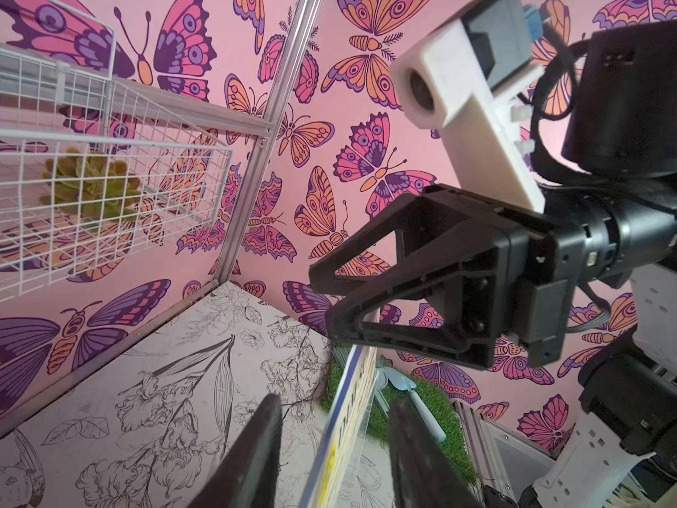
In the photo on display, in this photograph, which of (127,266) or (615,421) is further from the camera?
(127,266)

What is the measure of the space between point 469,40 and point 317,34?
25.13 inches

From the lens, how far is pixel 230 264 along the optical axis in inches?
30.84

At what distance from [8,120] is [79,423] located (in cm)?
36.2

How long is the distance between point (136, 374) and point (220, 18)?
0.55m

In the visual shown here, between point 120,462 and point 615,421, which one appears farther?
point 120,462

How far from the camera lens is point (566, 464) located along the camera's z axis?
1.290 ft

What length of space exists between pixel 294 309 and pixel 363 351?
0.69 metres

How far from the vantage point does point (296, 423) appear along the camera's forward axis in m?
0.53

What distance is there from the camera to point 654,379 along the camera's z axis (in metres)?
0.31

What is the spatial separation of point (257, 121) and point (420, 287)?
0.57 metres

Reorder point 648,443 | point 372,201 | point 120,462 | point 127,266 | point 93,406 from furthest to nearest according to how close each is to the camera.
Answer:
point 372,201 → point 127,266 → point 93,406 → point 120,462 → point 648,443

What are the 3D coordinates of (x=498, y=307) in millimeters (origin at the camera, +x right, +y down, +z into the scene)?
(69, 21, 123)

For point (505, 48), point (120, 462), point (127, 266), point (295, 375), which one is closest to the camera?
point (505, 48)

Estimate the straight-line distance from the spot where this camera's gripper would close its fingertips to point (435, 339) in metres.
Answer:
0.06

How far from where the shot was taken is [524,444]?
0.73m

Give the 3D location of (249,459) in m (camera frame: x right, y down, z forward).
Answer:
(-0.020, 0.044, 0.066)

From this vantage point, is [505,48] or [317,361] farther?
[317,361]

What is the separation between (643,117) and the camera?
13.0cm

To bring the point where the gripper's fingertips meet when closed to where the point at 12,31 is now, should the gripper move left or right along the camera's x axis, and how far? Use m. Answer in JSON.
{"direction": "left", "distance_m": 0.275}

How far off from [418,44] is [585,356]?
82.8 centimetres

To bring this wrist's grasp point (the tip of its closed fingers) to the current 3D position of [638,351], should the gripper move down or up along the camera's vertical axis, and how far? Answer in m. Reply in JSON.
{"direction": "down", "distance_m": 0.052}

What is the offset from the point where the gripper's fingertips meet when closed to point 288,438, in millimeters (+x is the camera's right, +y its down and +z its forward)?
(-87, 252, 406)

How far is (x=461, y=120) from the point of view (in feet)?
0.42

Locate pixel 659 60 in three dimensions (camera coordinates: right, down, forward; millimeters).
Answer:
(136, -77, 120)

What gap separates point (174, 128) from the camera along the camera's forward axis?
43.0cm

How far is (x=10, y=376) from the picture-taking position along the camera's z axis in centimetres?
36.4
